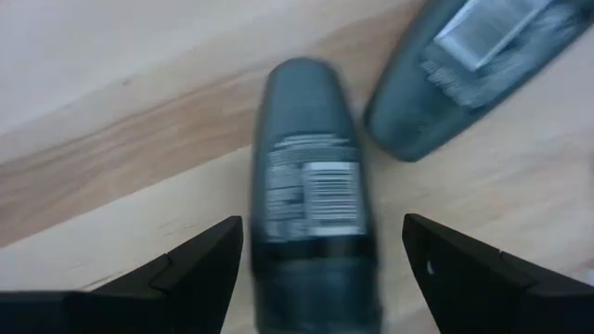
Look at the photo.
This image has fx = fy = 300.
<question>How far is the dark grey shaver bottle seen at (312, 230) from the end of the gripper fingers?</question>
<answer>21 mm away.</answer>
